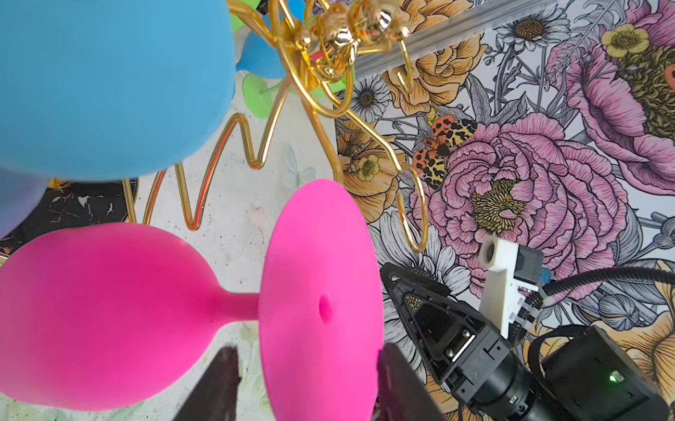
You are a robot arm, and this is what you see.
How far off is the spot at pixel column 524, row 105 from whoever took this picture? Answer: The spot at pixel column 524, row 105 sits about 702 millimetres away.
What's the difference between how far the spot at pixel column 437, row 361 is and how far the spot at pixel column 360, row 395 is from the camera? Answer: About 200 millimetres further away.
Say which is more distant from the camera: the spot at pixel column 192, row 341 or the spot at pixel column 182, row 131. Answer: Looks like the spot at pixel column 192, row 341.
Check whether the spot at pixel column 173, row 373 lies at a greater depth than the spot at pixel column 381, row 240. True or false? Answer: false
